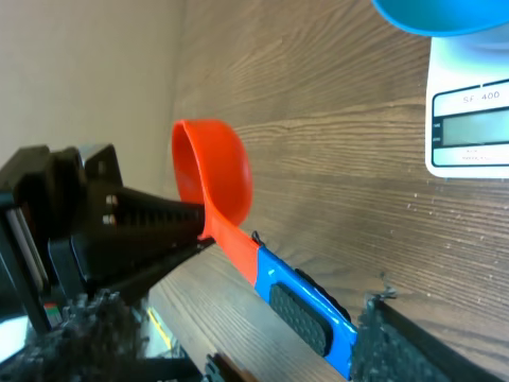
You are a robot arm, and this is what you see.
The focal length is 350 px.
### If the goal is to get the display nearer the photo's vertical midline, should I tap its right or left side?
right

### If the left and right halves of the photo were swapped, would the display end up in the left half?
yes

